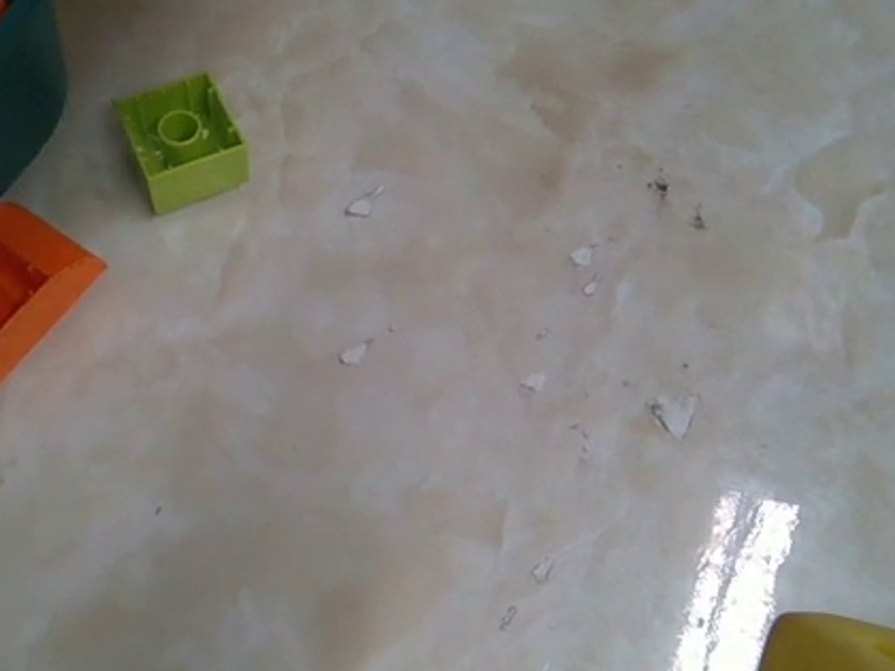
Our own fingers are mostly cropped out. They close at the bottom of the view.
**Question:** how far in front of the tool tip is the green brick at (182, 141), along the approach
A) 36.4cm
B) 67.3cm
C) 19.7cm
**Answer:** C)

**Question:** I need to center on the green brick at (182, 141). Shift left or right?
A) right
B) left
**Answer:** B)

